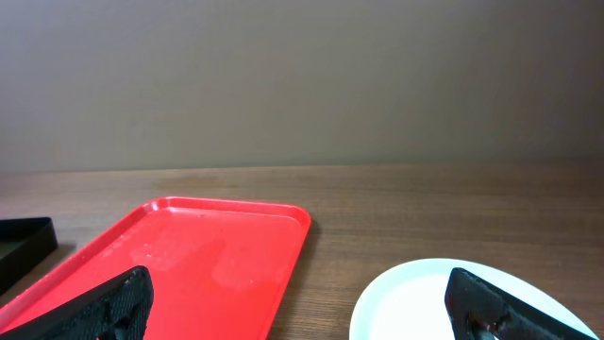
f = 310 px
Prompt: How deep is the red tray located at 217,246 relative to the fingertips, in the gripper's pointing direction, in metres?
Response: 0.258 m

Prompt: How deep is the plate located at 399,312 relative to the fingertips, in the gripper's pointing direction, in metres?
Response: 0.135 m

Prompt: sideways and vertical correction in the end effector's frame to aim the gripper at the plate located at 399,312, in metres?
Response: right 0.094 m and down 0.172 m

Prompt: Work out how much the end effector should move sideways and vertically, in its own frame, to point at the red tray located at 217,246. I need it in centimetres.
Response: left 11.2 cm and down 19.5 cm

